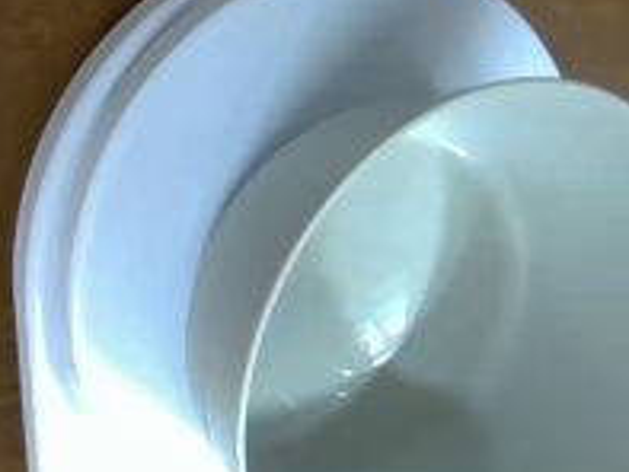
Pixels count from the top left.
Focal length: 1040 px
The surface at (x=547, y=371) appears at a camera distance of 269 millimeters.
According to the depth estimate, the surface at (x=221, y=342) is 198 millimeters from the camera.
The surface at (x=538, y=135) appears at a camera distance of 234 millimeters.
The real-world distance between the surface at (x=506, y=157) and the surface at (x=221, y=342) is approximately 88 millimeters.
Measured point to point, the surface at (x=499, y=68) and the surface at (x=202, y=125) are 80 millimeters apart.
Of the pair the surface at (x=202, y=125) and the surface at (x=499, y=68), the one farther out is the surface at (x=499, y=68).
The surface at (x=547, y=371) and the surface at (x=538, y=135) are 66 millimeters apart.
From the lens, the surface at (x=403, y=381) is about 265 millimeters away.
